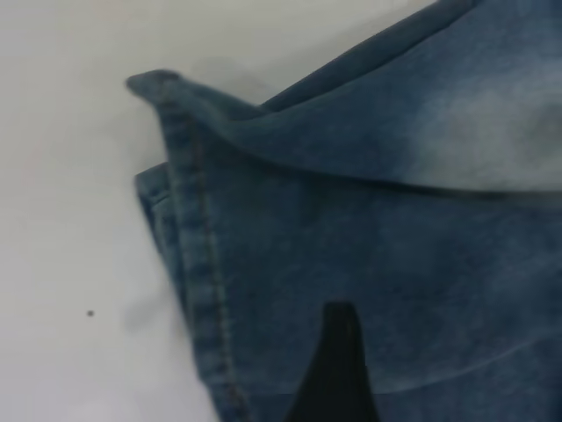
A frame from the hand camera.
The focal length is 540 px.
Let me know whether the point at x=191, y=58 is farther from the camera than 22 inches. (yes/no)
no
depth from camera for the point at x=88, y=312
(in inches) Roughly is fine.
10 inches
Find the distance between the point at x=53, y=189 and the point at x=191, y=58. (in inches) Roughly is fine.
4 inches
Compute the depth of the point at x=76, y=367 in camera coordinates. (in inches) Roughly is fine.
10 inches
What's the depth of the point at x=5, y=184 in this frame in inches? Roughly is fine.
10 inches
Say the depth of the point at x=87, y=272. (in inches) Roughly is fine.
10 inches
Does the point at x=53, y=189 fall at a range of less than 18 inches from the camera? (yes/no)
yes
